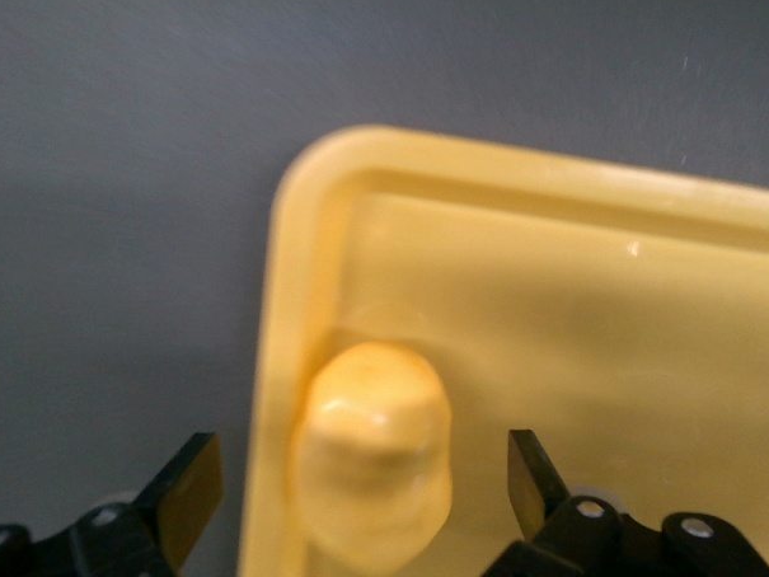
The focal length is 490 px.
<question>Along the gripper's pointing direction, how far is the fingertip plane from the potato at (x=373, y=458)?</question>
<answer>approx. 0.7 cm</answer>
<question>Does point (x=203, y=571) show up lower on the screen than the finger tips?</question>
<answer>yes</answer>
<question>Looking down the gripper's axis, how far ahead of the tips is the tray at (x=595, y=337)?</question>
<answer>approx. 5.7 cm</answer>
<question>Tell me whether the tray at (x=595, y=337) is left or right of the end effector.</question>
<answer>right</answer>
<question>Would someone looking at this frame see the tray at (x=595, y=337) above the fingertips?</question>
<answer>yes</answer>
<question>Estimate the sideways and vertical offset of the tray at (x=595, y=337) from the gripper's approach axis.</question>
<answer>9.8 cm right, 3.1 cm up</answer>
